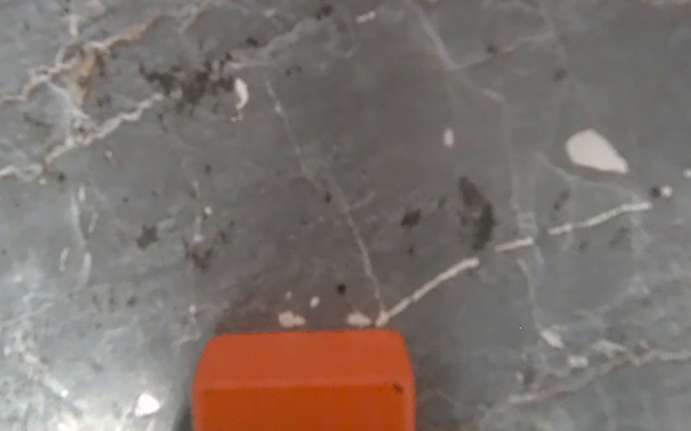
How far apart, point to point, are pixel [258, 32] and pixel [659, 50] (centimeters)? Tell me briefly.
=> Taking depth into account, pixel [258, 32] and pixel [659, 50] are 5.7 centimeters apart.
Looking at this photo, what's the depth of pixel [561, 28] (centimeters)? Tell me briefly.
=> The camera is separated from pixel [561, 28] by 8.5 centimeters.
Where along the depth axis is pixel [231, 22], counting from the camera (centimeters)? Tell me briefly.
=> The estimated depth of pixel [231, 22] from the camera is 8.3 centimeters.
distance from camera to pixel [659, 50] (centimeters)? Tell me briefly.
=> The estimated depth of pixel [659, 50] from the camera is 8.6 centimeters.
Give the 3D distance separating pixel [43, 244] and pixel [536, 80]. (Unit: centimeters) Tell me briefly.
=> The vector from pixel [43, 244] to pixel [536, 80] has a length of 7.7 centimeters.
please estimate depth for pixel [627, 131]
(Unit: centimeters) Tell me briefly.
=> From the lens, pixel [627, 131] is about 8.9 centimeters away.
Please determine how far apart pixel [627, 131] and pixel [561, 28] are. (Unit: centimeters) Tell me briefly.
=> A string stretched from pixel [627, 131] to pixel [561, 28] would measure 1.7 centimeters.
